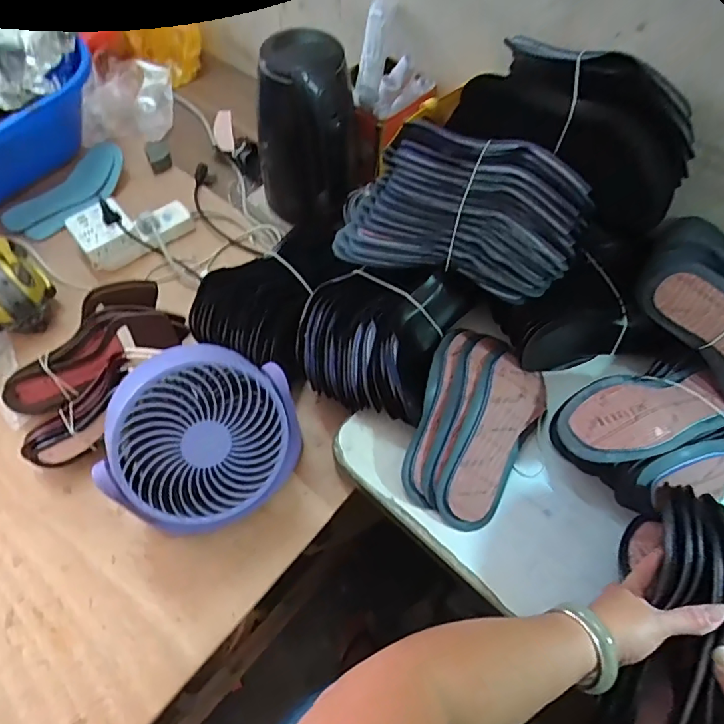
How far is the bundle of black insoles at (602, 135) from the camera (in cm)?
58.3
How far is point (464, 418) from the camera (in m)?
0.606
